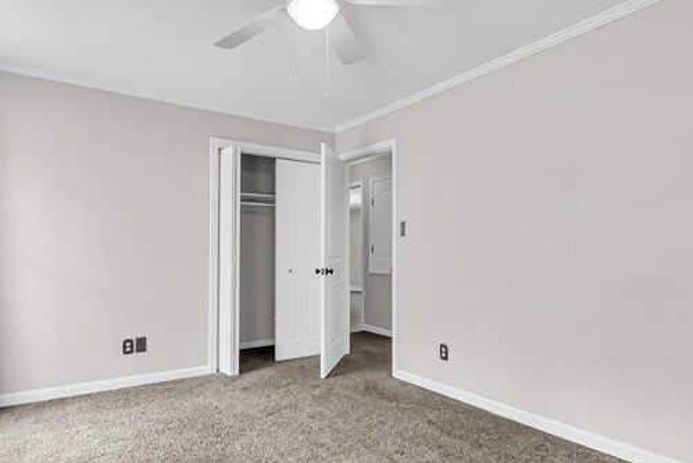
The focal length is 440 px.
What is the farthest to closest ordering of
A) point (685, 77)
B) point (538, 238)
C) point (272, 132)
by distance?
point (272, 132) > point (538, 238) > point (685, 77)

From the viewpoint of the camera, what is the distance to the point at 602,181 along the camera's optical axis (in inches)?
99.7

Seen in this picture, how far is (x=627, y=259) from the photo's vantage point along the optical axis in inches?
94.5

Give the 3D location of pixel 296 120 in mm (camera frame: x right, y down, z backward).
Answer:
(-502, -1095, -4430)

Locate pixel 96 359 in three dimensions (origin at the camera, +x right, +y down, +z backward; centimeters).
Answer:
(-194, 99, -333)

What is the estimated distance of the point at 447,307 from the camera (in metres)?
3.39

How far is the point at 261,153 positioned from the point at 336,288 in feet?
4.88

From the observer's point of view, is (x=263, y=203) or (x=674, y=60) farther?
(x=263, y=203)

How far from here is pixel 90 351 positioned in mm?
3309

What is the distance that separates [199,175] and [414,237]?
6.39 ft

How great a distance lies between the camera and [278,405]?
10.1ft

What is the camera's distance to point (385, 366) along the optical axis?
13.6 ft

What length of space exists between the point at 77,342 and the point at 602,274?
11.8 ft

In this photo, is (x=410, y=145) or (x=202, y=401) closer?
(x=202, y=401)

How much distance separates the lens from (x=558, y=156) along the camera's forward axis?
9.00ft

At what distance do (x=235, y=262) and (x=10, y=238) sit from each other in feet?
5.34

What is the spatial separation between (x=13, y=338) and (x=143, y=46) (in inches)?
87.1

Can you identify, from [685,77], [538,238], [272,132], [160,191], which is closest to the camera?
[685,77]

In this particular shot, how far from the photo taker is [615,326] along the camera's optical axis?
7.96 ft

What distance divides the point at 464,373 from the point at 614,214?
1485 mm

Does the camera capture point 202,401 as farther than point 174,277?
No

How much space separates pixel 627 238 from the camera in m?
2.41

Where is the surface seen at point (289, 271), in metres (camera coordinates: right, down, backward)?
(-0.59, 0.42, -4.48)
